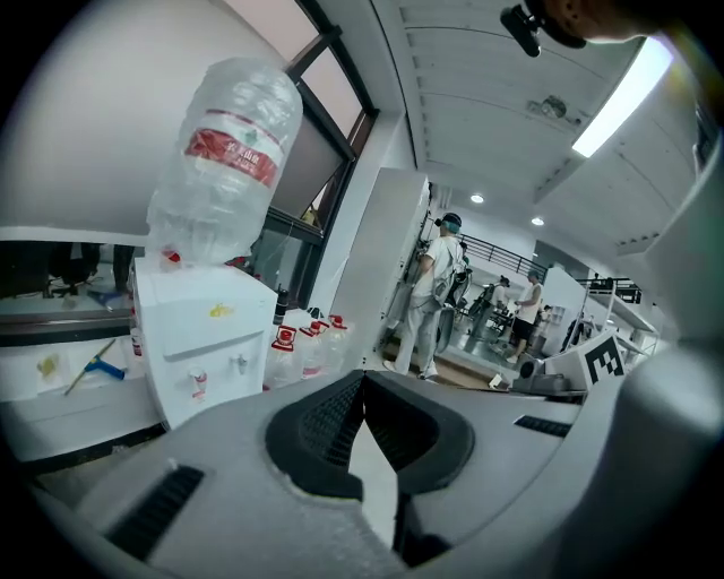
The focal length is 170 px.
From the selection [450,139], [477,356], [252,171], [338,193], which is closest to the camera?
[252,171]

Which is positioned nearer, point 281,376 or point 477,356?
point 281,376

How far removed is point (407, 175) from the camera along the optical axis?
129.3 centimetres

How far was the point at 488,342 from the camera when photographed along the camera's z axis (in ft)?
11.242

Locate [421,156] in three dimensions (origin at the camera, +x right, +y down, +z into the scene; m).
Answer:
(0.937, -2.071, 2.237)

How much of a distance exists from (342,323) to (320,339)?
27.3 cm

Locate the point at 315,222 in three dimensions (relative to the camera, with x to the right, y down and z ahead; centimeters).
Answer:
(-43.8, -60.4, 149.8)

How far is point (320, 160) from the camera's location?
119.5cm

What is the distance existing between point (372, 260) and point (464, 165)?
241.6cm

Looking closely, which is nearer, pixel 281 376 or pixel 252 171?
pixel 252 171

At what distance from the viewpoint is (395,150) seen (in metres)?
1.536

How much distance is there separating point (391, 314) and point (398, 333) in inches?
26.07

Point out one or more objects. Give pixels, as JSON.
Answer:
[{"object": "dispenser", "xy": [199, 338]}]

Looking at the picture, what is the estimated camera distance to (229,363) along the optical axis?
0.354 m

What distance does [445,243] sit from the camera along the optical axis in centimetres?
151.6

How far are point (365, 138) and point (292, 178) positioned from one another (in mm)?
974

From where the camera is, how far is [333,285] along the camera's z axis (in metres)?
1.522

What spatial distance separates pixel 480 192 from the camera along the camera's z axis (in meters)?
2.239
